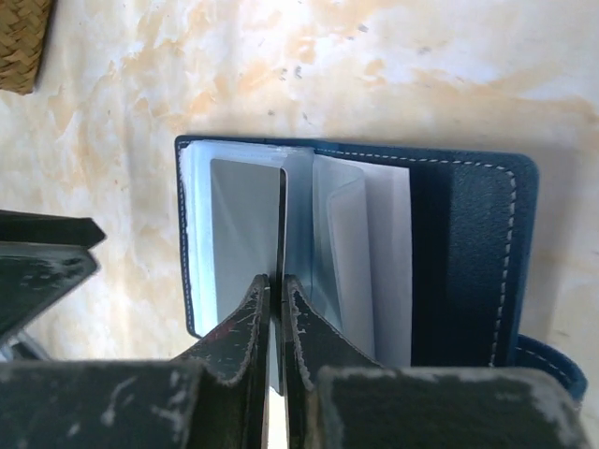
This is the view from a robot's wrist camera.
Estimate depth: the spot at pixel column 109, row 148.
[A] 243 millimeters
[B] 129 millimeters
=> A
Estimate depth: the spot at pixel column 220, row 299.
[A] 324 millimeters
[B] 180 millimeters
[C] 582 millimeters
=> B
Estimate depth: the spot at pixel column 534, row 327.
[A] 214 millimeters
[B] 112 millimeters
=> B
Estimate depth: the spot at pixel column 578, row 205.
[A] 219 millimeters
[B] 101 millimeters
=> B
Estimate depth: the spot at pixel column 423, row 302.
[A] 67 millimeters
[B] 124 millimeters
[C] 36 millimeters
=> B
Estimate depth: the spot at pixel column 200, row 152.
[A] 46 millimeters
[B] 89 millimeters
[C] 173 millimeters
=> C
